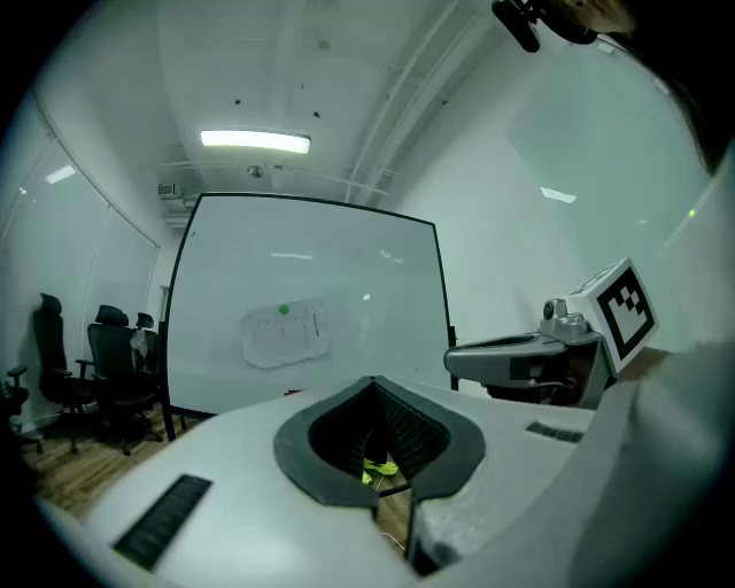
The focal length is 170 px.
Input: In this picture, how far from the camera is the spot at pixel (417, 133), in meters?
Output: 1.842 meters.
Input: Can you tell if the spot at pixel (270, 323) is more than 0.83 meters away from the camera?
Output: No.
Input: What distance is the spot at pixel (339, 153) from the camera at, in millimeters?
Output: 2138 millimeters.
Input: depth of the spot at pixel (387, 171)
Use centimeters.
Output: 231.2 centimeters.
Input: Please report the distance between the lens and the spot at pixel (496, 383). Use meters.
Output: 0.119 meters.
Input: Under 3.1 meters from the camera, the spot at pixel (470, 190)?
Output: Yes.
